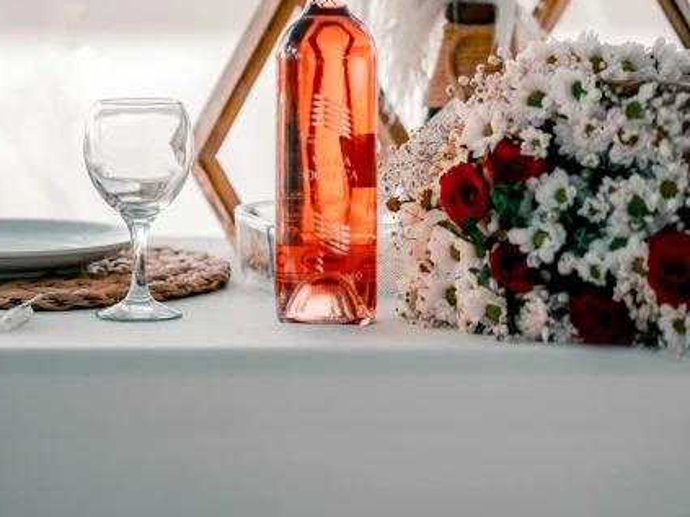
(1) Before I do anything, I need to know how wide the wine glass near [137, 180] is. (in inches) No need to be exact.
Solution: About 3 inches across.
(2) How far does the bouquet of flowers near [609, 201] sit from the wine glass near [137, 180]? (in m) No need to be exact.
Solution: I'd say 0.33 metres.
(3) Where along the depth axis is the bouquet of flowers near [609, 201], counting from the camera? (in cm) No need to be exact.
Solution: It's 146 centimetres away.
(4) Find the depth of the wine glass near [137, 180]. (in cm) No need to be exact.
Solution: Close to 151 centimetres.
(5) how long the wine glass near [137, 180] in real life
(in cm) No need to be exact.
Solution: It's about 15 centimetres long.
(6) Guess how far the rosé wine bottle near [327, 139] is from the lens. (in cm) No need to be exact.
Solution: About 151 centimetres from the camera.
